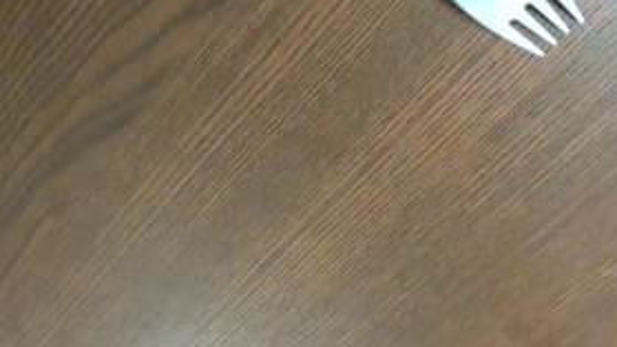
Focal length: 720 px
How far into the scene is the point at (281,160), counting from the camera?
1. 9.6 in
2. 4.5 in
1

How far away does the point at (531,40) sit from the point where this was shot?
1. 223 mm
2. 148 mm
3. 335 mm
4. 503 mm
1

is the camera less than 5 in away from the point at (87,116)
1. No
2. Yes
1

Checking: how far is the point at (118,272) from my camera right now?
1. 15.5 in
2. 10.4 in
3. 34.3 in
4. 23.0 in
2

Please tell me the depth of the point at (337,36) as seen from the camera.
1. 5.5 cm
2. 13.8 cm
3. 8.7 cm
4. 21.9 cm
4

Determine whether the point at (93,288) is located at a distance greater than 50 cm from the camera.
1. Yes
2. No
2

